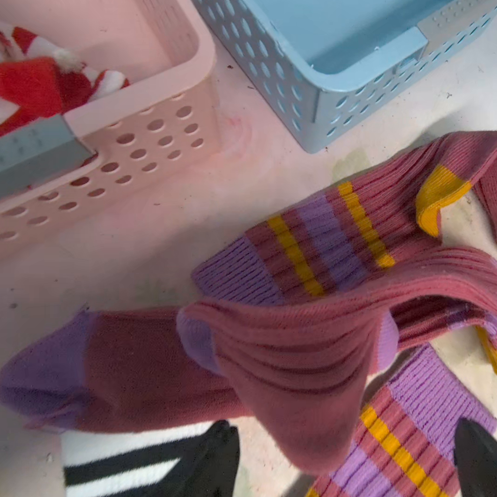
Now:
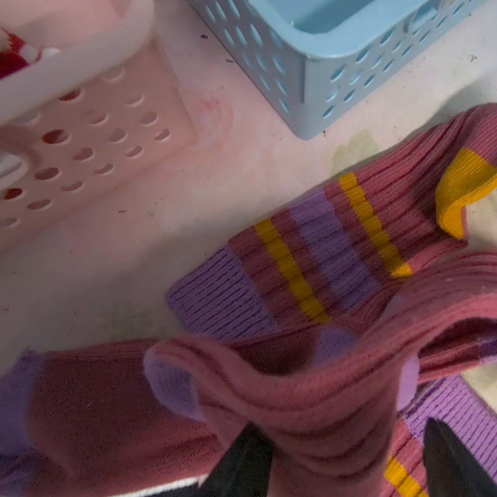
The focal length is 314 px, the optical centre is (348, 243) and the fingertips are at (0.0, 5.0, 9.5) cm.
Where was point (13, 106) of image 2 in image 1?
[114, 114]
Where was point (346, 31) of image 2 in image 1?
[350, 73]
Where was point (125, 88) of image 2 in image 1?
[181, 105]
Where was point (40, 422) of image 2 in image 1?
[91, 366]
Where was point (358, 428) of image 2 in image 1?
[341, 350]
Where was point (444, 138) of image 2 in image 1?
[424, 157]
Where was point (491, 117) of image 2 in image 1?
[460, 142]
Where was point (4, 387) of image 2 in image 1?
[65, 335]
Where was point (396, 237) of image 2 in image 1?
[383, 235]
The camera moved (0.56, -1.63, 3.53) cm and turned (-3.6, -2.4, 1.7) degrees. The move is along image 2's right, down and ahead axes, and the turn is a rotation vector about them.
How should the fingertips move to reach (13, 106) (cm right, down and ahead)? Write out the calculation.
Match in image 1: (114, 114)
Lens distortion: small
With the camera's turn undone = (114, 114) rotated by (3.6, 2.4, -1.7) degrees = (124, 102)
Shift in x = 124 - 13 = 111 px
Pixels from centre = 124 - 348 = -224 px
Depth = (focal length · move right - pixels from centre · move ahead) / shift = (314 · 0.56 - (-224) · 3.53) / 111 = (175.84 - (-790.72)) / 111 = 966.56 / 111 = 8.7 cm
Right of the camera ≈ -9.3 cm
Down from the camera ≈ -3.6 cm
Offset = (right, down, depth) - fingertips = (-9.3, -3.6, 8.7) - (0.0, 5.0, 9.5) = (-9.3, -8.6, -0.8) cm
Would closing now pinch that exact spot? no
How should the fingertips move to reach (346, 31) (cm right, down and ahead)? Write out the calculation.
Match in image 1: (350, 73)
Lens distortion: small, but non-square pixels can throw off triangulation
Estimated depth ≈ 10.4 cm
Right of the camera ≈ -0.1 cm
Down from the camera ≈ -6.6 cm
Offset = (right, down, depth) - fingertips = (-0.1, -6.6, 10.4) - (0.0, 5.0, 9.5) = (-0.1, -11.6, 0.9) cm
Would closing now pinch that exact spot? no
